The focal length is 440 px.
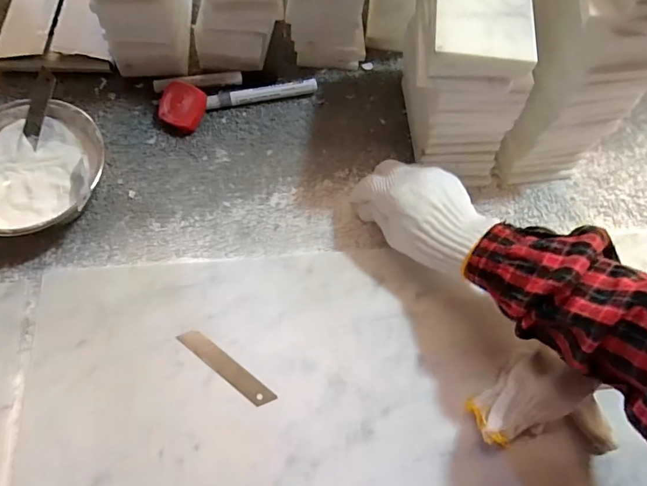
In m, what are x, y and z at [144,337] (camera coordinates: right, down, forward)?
(-0.163, 0.086, 0.394)

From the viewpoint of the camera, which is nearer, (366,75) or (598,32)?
(598,32)

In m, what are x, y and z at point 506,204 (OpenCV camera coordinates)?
(0.196, -0.041, 0.495)

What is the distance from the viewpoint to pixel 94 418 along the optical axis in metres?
0.366

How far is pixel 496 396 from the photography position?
37.9 cm

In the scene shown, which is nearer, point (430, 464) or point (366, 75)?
point (430, 464)

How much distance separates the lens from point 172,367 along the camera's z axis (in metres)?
0.386

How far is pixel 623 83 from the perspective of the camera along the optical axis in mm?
400

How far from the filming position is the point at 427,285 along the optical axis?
17.19 inches

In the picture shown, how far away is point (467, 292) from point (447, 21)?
0.237 meters

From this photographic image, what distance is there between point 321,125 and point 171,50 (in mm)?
187

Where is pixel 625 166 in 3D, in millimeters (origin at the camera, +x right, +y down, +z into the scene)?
(339, -86, 529)

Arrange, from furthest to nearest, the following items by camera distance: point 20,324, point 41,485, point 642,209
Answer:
point 642,209, point 20,324, point 41,485

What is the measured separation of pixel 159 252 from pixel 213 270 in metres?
0.062

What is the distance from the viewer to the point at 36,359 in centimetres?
38.0

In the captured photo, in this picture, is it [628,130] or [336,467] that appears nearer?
[336,467]

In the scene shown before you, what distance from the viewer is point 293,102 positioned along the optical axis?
0.527m

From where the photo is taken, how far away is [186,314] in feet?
1.330

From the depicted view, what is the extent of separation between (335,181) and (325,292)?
0.439ft

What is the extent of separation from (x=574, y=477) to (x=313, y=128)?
0.412 meters

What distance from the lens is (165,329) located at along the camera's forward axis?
0.398 metres

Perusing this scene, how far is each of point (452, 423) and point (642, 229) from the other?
29.7 cm

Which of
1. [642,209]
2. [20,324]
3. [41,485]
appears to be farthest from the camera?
[642,209]
